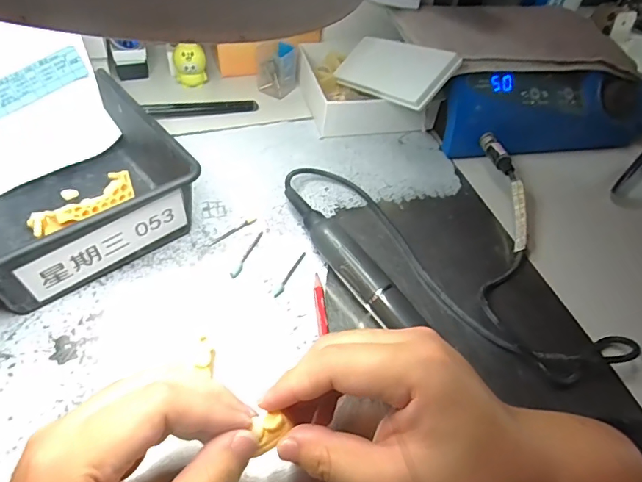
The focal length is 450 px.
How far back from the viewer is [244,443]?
20.3 centimetres

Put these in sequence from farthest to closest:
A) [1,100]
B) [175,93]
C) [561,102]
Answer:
[175,93], [561,102], [1,100]

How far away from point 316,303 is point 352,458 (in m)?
0.141

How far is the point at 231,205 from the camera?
39.2cm

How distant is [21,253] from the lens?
262mm

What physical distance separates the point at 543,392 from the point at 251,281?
0.724 feet

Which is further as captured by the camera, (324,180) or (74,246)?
(324,180)

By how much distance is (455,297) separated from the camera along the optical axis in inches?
13.70

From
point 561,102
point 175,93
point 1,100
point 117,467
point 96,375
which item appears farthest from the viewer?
point 175,93

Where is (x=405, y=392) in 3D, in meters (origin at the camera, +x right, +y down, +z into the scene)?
(0.036, 0.065, 0.193)

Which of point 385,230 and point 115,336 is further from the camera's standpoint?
point 385,230

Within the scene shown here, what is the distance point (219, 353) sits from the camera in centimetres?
30.6

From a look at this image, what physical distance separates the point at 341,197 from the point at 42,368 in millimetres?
260

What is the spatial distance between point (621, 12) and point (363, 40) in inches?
15.45

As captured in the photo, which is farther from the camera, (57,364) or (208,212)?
(208,212)

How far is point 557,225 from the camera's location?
0.415 m

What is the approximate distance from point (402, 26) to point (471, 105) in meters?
0.120

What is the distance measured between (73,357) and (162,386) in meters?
0.140

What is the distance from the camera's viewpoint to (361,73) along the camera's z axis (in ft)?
1.570

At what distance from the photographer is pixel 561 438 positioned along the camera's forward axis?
0.709ft

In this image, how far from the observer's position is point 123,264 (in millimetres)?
343

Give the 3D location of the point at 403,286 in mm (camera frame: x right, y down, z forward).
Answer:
(64, 36, 351)

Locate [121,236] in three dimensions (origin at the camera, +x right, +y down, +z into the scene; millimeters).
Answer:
(-139, -3, 315)
